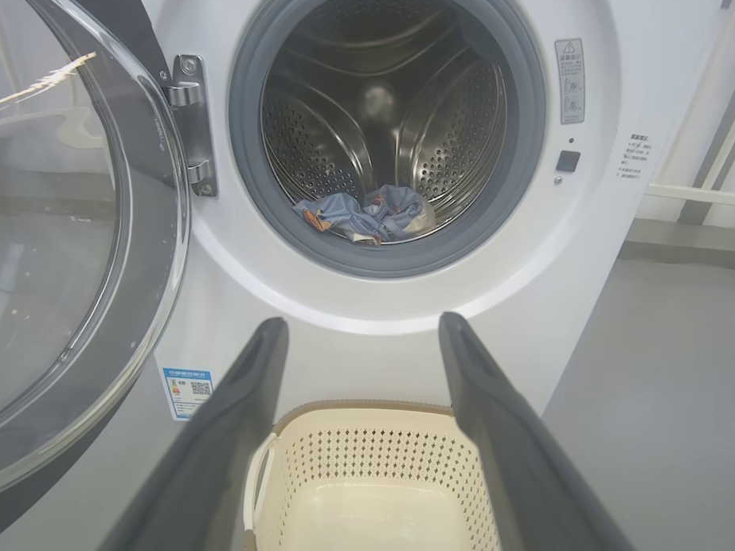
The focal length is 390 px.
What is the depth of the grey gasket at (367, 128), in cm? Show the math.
Actual span ≈ 32.6 cm
Opposite edges: (228, 128), (542, 128)
Span in the image = 542 - 228 = 314 px
Depth = focal length × actual span / span in the image = 390 × 32.6 / 314 = 40.5 cm
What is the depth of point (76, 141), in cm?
24.5
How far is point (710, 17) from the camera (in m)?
0.336
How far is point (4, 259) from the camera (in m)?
0.226
